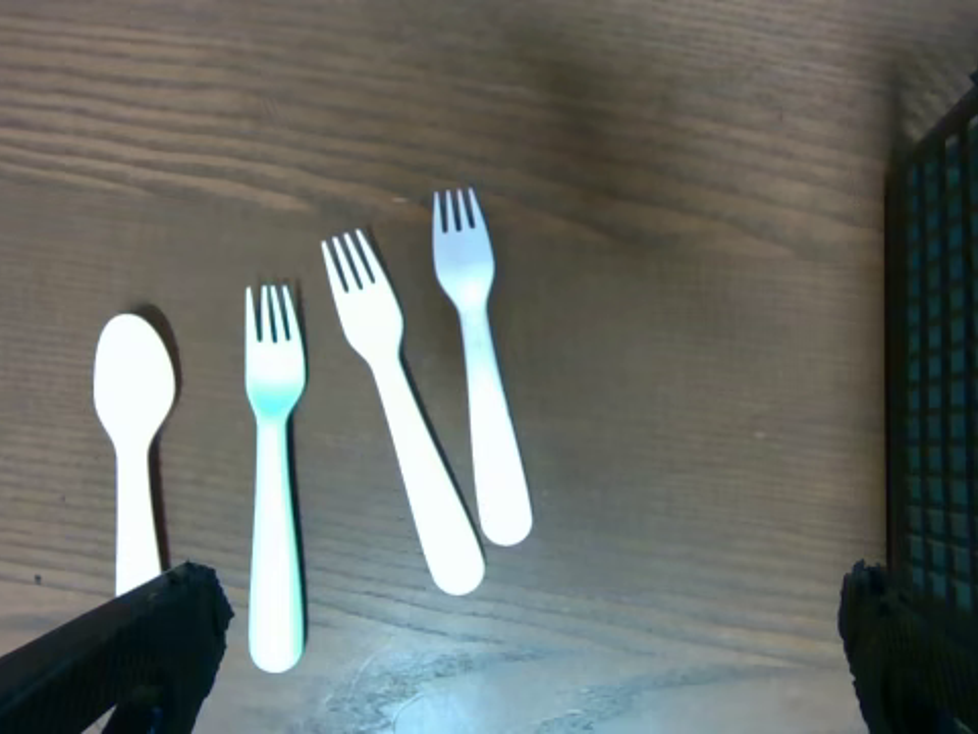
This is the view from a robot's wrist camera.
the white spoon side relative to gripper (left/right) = Left.
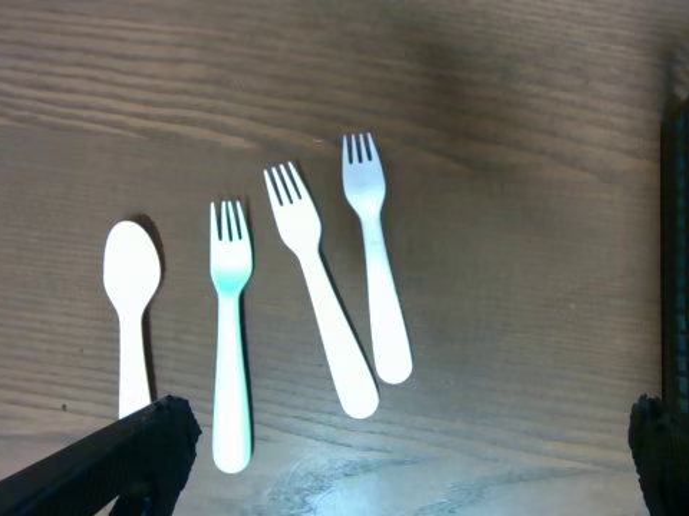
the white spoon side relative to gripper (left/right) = Left.
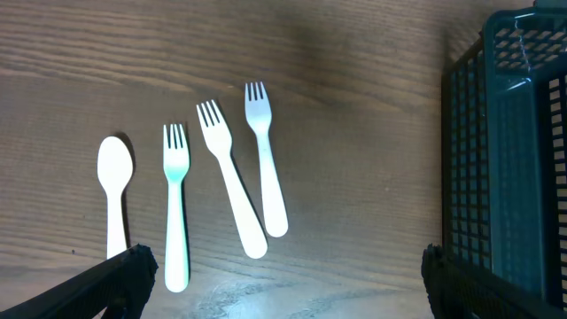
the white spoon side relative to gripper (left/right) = Left.
